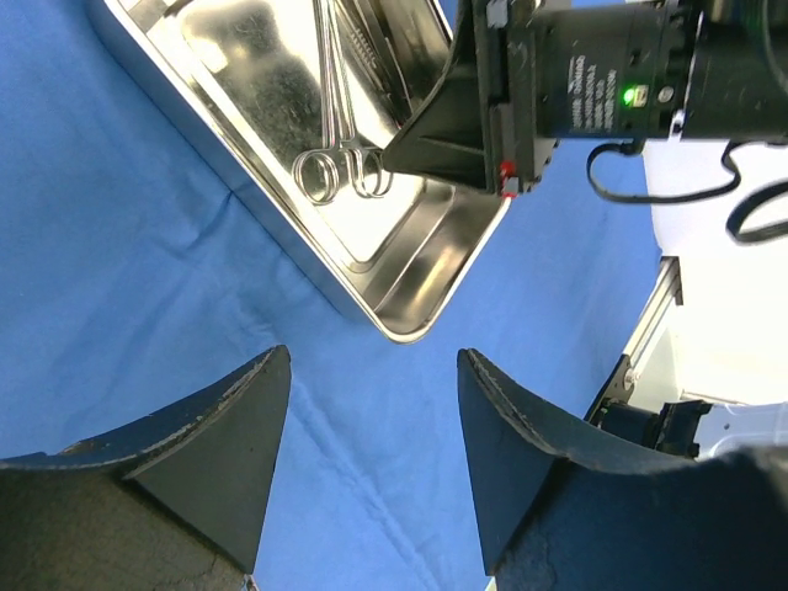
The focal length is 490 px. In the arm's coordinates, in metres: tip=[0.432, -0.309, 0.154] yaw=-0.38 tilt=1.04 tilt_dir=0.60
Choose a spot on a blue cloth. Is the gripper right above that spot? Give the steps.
Blue cloth: at (143, 283)
Spot straight below the gripper: (206, 317)
Error right in the image ≈ -0.030 m
Error up in the image ≈ 0.017 m
Image right, in the arm's axes = (cos(yaw), sin(yaw)) = (cos(-0.38), sin(-0.38)) = (0.929, -0.371)
Image up, in the arm's axes = (-sin(yaw), cos(yaw)) = (0.371, 0.929)
Move = error right × image right + error up × image up = -0.030 × (0.929, -0.371) + 0.017 × (0.371, 0.929) = (-0.022, 0.027) m
Target = tip + move = (0.432, -0.309) + (-0.022, 0.027) = (0.410, -0.282) m
Distance to move = √((-0.022)² + 0.027²) = 0.035 m
Lined up (within 0.02 m)? 0.035 ≥ 0.02, so no
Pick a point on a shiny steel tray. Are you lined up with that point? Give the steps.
Shiny steel tray: at (230, 68)
Spot straight below the gripper: (206, 317)
Error right in the image ≈ 0.013 m
Error up in the image ≈ 0.124 m
Image right, in the arm's axes = (cos(yaw), sin(yaw)) = (cos(-0.38), sin(-0.38)) = (0.929, -0.371)
Image up, in the arm's axes = (-sin(yaw), cos(yaw)) = (0.371, 0.929)
Move = error right × image right + error up × image up = 0.013 × (0.929, -0.371) + 0.124 × (0.371, 0.929) = (0.058, 0.110) m
Target = tip + move = (0.432, -0.309) + (0.058, 0.110) = (0.490, -0.199) m
Distance to move = √(0.058² + 0.110²) = 0.124 m
Lined up (within 0.02 m)? 0.124 ≥ 0.02, so no
